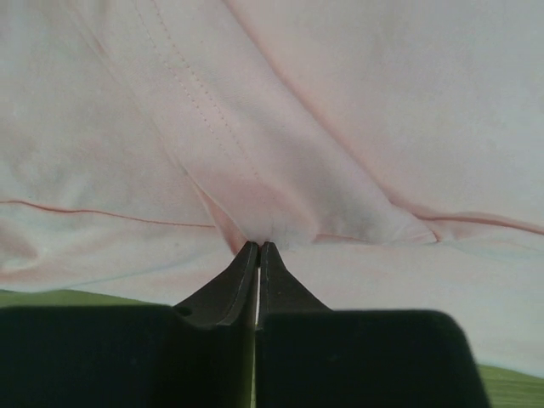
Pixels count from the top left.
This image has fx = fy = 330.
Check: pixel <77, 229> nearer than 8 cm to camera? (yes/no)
no
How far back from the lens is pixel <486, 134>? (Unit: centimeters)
approx. 14.4 cm
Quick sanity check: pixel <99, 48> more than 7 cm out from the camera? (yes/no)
yes
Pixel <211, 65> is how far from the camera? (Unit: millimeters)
approx. 128 mm
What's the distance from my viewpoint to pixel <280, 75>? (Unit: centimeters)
approx. 13.5 cm
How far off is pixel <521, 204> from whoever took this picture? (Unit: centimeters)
approx. 16.1 cm
